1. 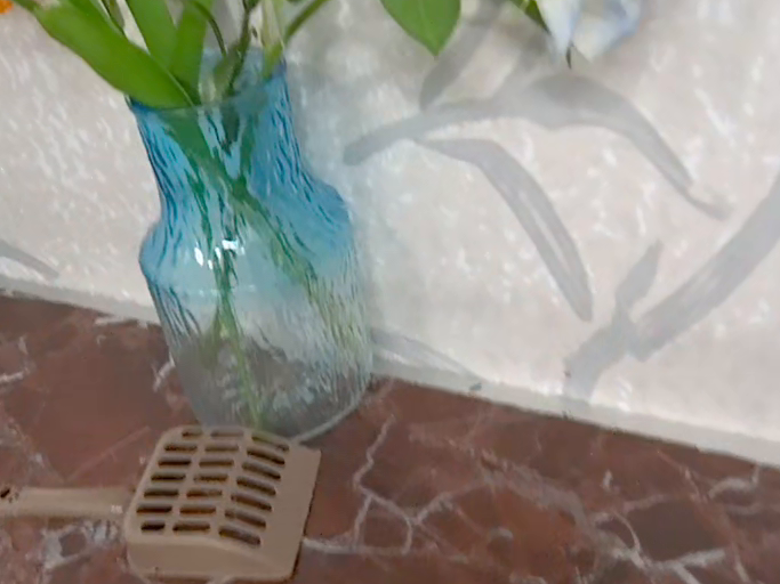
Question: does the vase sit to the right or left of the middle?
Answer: left

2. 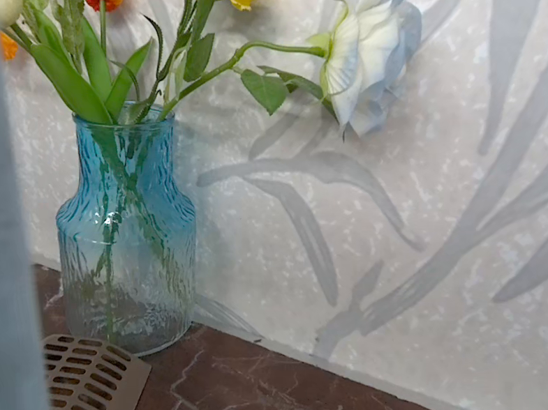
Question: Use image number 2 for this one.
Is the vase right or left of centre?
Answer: left

